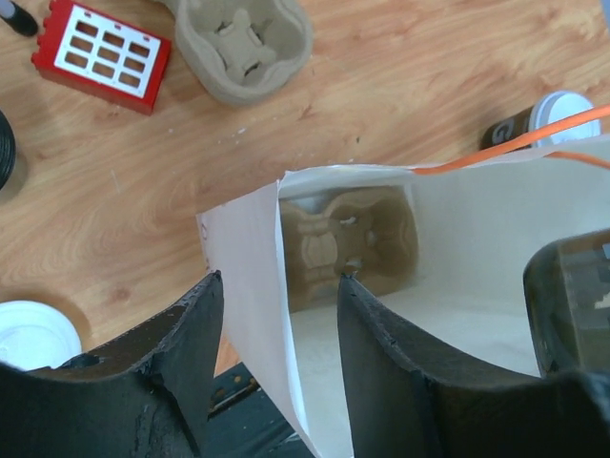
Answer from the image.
### Which one is deeper in the image, the spot at pixel <558, 422> or the spot at pixel <506, 132>?
the spot at pixel <506, 132>

### Which one is deeper in the image, the spot at pixel <232, 360> or the spot at pixel <554, 32>?
the spot at pixel <554, 32>

### Which one is deeper in the image, the spot at pixel <257, 107> or the spot at pixel <477, 82>?
the spot at pixel <477, 82>

### If you stretched a string from the spot at pixel <257, 107> straight to the spot at pixel <506, 132>, how long would it be? [millimetres]
approximately 285 millimeters

### Could you estimate how far the spot at pixel <56, 244> is from the camera? [millimetres]
approximately 353 millimeters

### Estimate how far the spot at pixel <558, 422> lies from the spot at pixel <232, 360> in the physical scene. [millimetres]
approximately 401 millimeters

### Checking: how far is the spot at pixel <477, 82> from the spot at pixel <56, 244>? [millimetres]
approximately 514 millimeters

